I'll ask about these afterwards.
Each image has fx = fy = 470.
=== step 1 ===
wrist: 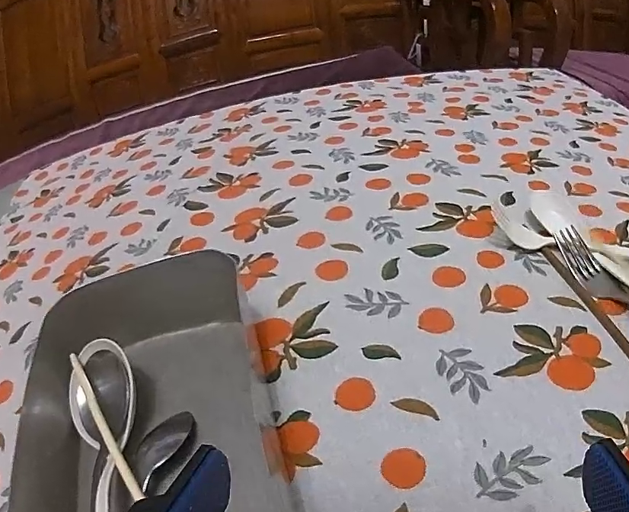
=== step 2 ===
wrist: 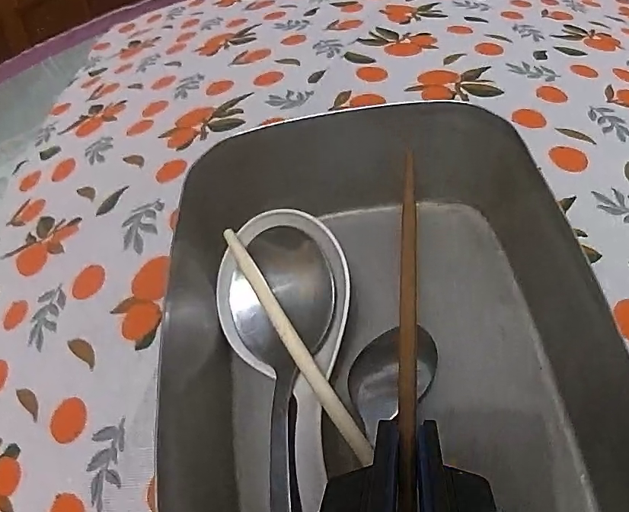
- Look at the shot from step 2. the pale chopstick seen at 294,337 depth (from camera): 5.9 inches
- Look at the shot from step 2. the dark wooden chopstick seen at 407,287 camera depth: 6.1 inches
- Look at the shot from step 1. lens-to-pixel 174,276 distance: 10.4 inches
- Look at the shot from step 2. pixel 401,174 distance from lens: 7.7 inches
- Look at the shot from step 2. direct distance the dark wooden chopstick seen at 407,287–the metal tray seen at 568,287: 2.1 inches
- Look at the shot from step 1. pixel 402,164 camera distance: 16.6 inches
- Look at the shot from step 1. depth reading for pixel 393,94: 23.2 inches
